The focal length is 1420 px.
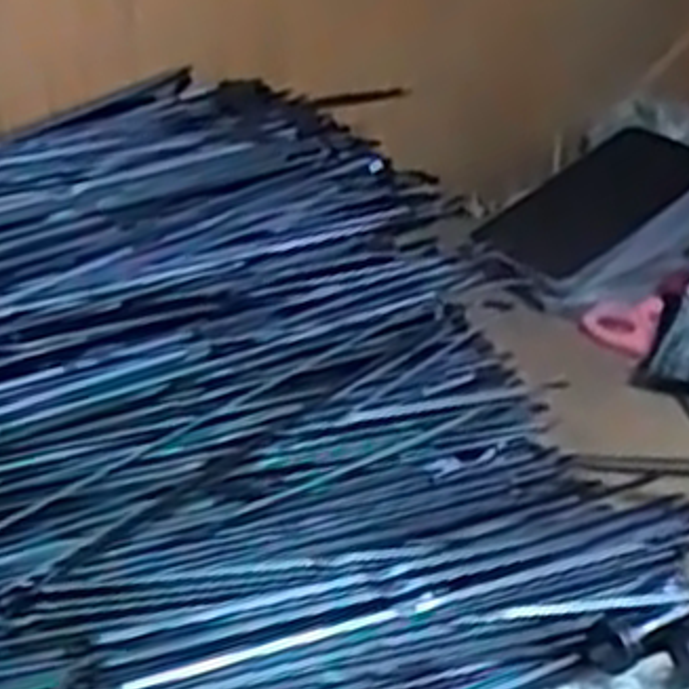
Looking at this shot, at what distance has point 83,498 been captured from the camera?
0.553 m

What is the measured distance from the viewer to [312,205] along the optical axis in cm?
67.4

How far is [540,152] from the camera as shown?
2.929ft

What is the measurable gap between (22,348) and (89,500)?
2.94 inches

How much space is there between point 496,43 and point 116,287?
29.8 cm

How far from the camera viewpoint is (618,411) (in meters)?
0.708

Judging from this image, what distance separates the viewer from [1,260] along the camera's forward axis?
0.604 meters

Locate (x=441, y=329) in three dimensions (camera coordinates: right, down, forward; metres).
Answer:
(0.042, -0.006, 0.629)

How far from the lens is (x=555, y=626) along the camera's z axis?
1.763 feet

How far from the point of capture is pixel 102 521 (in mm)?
549

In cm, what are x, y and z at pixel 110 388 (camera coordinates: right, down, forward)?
(-9.8, 1.9, 58.8)

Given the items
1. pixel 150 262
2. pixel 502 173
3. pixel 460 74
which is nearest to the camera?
pixel 150 262

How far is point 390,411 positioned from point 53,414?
0.458 ft

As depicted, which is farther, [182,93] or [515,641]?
[182,93]

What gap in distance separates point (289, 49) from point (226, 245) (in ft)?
0.468

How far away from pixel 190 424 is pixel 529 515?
14.3 cm

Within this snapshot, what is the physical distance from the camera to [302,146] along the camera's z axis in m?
0.692

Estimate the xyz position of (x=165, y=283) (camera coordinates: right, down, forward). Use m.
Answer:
(-0.080, -0.027, 0.628)

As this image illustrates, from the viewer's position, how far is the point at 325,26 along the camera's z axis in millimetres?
734

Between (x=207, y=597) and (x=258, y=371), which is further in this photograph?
(x=258, y=371)

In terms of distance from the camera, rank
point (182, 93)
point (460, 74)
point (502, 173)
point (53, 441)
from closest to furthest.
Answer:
point (53, 441), point (182, 93), point (460, 74), point (502, 173)

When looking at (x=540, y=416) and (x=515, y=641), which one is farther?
(x=540, y=416)

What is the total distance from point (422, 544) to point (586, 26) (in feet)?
1.328
